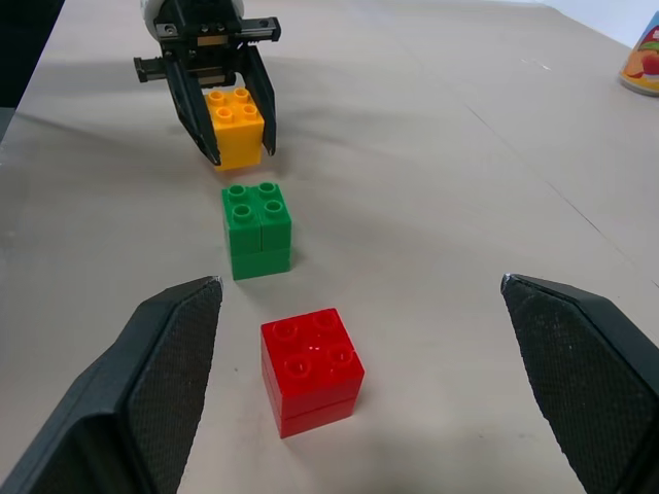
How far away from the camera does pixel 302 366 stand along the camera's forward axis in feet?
0.496

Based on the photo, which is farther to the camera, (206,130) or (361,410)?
(206,130)

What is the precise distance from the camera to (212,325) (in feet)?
0.306

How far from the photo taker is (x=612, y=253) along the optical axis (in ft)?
0.875

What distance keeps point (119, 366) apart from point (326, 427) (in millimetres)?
125

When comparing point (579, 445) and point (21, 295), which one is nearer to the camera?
point (579, 445)

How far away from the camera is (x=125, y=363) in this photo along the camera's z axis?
0.207ft

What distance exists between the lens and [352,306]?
0.212 metres

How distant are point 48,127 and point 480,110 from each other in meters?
0.374

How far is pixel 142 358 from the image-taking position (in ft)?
0.210

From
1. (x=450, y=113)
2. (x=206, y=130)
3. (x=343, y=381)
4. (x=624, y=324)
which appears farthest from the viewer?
(x=450, y=113)

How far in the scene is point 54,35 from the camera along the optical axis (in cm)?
40.9

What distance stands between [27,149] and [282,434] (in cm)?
26.2

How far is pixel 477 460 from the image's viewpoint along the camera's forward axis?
0.160m

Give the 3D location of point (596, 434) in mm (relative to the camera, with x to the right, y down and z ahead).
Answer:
(47, 32, 69)

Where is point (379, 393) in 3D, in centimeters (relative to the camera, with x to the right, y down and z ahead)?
(2.5, 6.5, 17.9)

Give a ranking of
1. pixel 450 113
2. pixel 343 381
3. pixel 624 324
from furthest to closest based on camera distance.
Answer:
pixel 450 113
pixel 343 381
pixel 624 324

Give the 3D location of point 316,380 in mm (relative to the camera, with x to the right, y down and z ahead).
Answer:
(-2, 49, 148)

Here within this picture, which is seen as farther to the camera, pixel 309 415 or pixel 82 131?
pixel 82 131

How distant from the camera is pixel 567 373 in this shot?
77mm

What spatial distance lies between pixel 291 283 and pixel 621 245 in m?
0.229

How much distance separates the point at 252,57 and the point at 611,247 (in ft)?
0.904

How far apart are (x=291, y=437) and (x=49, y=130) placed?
0.282 m
